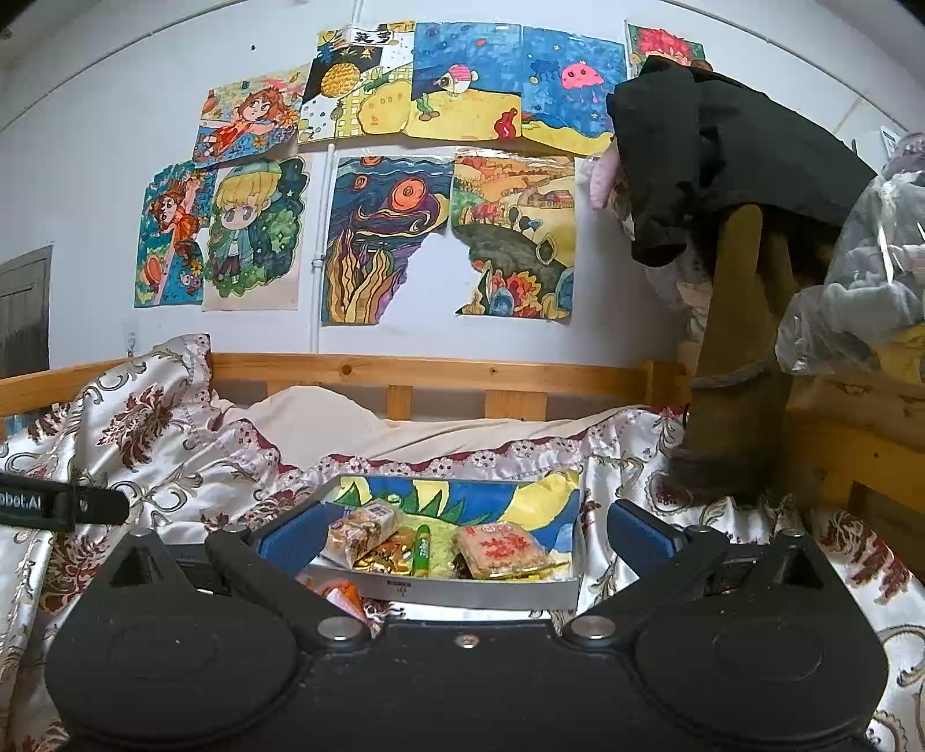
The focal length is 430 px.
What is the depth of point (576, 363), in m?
0.88
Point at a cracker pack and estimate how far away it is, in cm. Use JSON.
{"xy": [501, 549], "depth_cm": 40.9}
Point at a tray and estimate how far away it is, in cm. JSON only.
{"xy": [462, 589], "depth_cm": 36.5}
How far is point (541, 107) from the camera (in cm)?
78.7
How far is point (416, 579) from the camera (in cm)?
37.0
